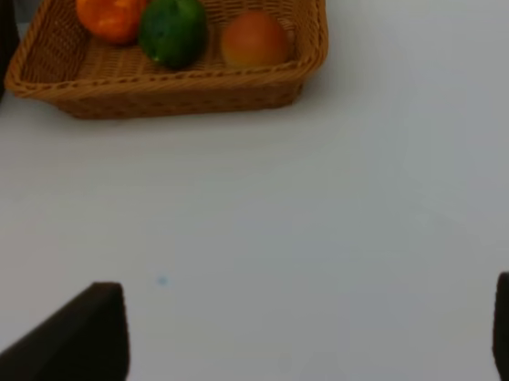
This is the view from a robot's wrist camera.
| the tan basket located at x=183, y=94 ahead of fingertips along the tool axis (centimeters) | 38.5 |
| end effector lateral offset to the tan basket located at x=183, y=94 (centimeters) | left: 10.0 |
